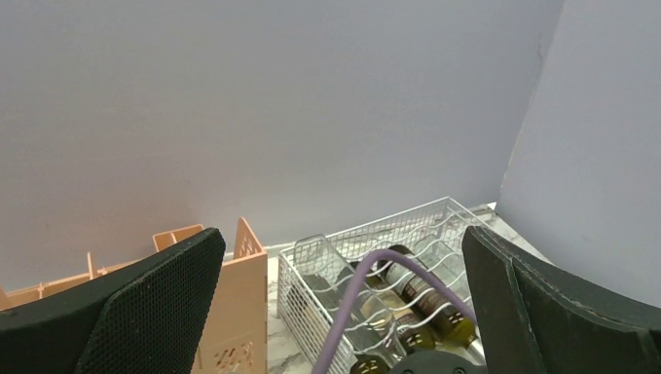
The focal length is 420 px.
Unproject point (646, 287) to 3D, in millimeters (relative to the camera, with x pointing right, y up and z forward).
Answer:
(605, -193, 757)

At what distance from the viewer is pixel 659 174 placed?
71.0 cm

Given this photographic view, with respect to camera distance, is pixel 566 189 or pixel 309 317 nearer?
pixel 309 317

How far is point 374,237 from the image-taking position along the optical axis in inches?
36.85

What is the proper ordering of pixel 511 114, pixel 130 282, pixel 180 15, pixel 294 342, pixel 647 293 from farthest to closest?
pixel 511 114, pixel 647 293, pixel 294 342, pixel 180 15, pixel 130 282

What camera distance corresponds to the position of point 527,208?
3.320ft

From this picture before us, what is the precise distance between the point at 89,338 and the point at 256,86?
0.656m

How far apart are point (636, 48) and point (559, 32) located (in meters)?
0.176

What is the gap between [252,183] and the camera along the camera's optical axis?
2.613 ft

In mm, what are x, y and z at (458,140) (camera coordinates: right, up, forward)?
(290, 105, 935)

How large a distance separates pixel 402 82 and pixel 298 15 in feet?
0.799

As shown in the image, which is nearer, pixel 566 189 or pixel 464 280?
pixel 464 280

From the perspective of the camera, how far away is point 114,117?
64.7 cm

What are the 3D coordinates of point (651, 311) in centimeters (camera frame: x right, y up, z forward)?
(6.0, -2.3, 7.4)

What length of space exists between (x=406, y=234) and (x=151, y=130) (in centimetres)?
56.4

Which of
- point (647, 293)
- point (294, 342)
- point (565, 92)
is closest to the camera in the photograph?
point (294, 342)

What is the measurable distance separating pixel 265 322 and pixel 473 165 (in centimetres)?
67.8

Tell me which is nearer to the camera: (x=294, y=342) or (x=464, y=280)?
(x=294, y=342)

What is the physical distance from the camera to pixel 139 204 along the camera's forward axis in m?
0.737

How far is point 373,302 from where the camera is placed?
2.048ft

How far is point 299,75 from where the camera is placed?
2.348 ft

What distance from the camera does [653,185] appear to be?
0.722 meters

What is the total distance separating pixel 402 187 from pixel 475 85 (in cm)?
27.2
